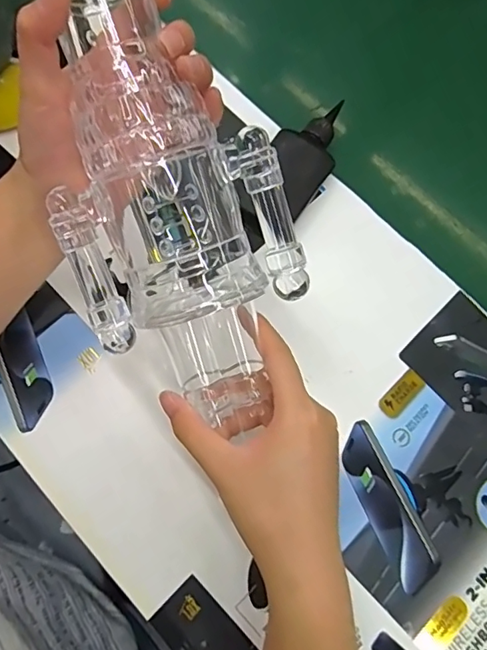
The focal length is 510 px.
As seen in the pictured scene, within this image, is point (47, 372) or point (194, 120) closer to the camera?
point (194, 120)

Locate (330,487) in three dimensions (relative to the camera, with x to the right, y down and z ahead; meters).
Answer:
(0.049, 0.092, 0.290)

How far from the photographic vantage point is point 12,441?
0.36 metres

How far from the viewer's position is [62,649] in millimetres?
358

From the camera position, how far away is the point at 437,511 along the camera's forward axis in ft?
1.21

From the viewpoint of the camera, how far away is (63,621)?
0.38 metres

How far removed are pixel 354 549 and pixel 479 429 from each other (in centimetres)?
13.0

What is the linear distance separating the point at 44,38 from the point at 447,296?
13.09 inches

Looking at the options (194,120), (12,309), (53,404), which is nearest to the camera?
(194,120)

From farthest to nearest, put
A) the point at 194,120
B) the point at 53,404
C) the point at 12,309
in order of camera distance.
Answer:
1. the point at 53,404
2. the point at 12,309
3. the point at 194,120

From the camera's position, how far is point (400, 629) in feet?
1.14

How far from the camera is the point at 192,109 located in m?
0.25

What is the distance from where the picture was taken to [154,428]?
1.223ft

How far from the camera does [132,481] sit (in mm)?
369

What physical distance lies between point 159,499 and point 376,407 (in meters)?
0.17

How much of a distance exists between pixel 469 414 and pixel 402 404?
0.05 m

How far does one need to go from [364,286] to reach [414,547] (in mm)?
195

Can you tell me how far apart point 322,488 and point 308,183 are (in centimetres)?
25.0

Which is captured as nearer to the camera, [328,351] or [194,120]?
[194,120]

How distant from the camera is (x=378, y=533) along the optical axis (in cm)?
36.3

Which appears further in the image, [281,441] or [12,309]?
[12,309]

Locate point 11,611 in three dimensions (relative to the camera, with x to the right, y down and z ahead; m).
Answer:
(-0.152, 0.187, 0.336)

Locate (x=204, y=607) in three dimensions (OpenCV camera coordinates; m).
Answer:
(-0.026, 0.187, 0.343)
